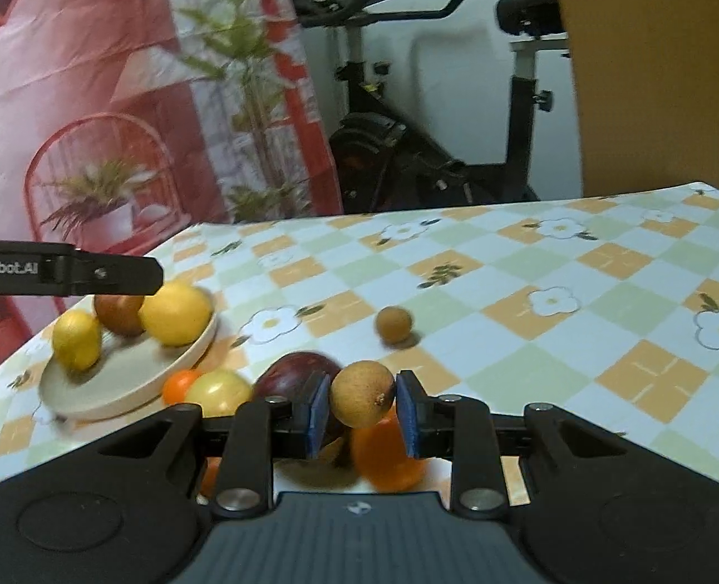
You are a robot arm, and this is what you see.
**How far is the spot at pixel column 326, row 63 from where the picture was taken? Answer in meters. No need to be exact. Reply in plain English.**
The z-distance from the camera to the spot at pixel column 326, row 63 is 1.49 m.

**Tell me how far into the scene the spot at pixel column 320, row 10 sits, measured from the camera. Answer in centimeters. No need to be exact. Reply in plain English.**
The camera sees the spot at pixel column 320, row 10 at a depth of 105 cm.

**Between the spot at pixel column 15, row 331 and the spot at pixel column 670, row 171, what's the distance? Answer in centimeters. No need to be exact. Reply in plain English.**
The 3D distance between the spot at pixel column 15, row 331 and the spot at pixel column 670, row 171 comes to 133 cm.

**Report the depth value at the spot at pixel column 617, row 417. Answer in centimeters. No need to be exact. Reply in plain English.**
The camera sees the spot at pixel column 617, row 417 at a depth of 18 cm.

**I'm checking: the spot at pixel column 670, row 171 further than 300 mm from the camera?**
yes

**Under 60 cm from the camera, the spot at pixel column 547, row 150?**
no

